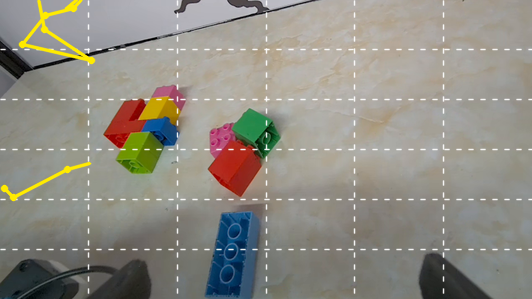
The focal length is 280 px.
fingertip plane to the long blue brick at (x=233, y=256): 0.109 metres.
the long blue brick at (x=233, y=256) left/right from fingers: 0.048 metres left.
